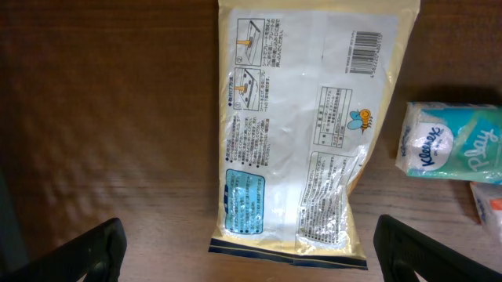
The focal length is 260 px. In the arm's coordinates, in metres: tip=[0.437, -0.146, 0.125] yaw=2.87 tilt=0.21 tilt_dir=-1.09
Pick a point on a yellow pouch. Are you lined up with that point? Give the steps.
Yellow pouch: at (305, 134)
Spot straight below the gripper: (269, 146)
Gap right in the image ≈ 0.026 m
Gap up in the image ≈ 0.011 m
Image right, in the arm's axes = (cos(yaw), sin(yaw)) = (cos(2.87), sin(2.87)) = (-0.963, 0.268)
Image up, in the arm's axes = (-sin(yaw), cos(yaw)) = (-0.268, -0.963)
Move = gap right * image right + gap up * image up = 0.026 * (-0.963, 0.268) + 0.011 * (-0.268, -0.963) = (-0.028, -0.004) m
Goal = tip + move = (0.437, -0.146) + (-0.028, -0.004) = (0.409, -0.150) m
Distance to move = sqrt((-0.028)^2 + (-0.004)^2) = 0.028 m
Lined up (within 0.02 m)? 0.028 >= 0.02, so no
